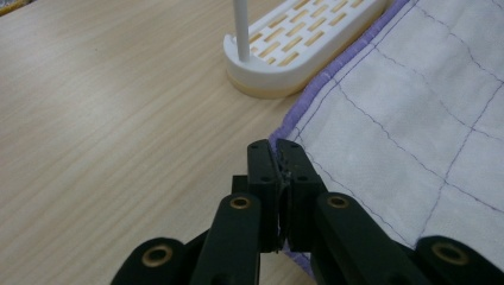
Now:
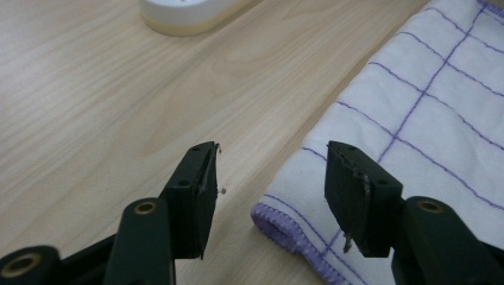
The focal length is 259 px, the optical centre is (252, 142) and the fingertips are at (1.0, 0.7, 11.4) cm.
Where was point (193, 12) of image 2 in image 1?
[289, 75]
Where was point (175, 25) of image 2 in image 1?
[268, 89]
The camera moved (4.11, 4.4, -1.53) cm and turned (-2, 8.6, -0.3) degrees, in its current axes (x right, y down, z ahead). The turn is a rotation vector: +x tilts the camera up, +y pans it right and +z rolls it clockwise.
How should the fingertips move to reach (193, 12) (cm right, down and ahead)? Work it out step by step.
In image 1: (289, 75)
Lens distortion: small
With the camera's turn undone = (289, 75) rotated by (2, -8.6, 0.3) degrees = (250, 66)
Shift in x = 250 - 193 = 57 px
Pixels from centre = 250 - 252 = -2 px
Depth = (focal length * move right - pixels from centre * move ahead) / shift = (259 * 4.11 - (-2) * (-1.53)) / 57 = (1064.49 - 3.06) / 57 = 1061.43 / 57 = 18.6 cm
Right of the camera = (x - centre x) * depth / focal length = (193 - 252) * 18.6 / 259 = -4.2 cm
Down from the camera = (y - centre y) * depth / focal length = (12 - 142) * 18.6 / 259 = -9.3 cm
Offset = (right, down, depth) - fingertips = (-4.2, -9.3, 18.6) - (1.0, 0.7, 11.4) = (-5.2, -10.0, 7.2) cm
Between the fingers? no
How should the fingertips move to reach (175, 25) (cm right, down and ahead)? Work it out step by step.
In image 1: (268, 89)
Lens distortion: small
With the camera's turn undone = (268, 89) rotated by (2, -8.6, 0.3) degrees = (229, 79)
Shift in x = 229 - 175 = 54 px
Pixels from centre = 229 - 252 = -23 px
Depth = (focal length * move right - pixels from centre * move ahead) / shift = (259 * 4.11 - (-23) * (-1.53)) / 54 = (1064.49 - 35.19) / 54 = 1029.3 / 54 = 19.1 cm
Right of the camera = (x - centre x) * depth / focal length = (175 - 252) * 19.1 / 259 = -5.7 cm
Down from the camera = (y - centre y) * depth / focal length = (25 - 142) * 19.1 / 259 = -8.6 cm
Offset = (right, down, depth) - fingertips = (-5.7, -8.6, 19.1) - (1.0, 0.7, 11.4) = (-6.7, -9.3, 7.7) cm
Between the fingers? no
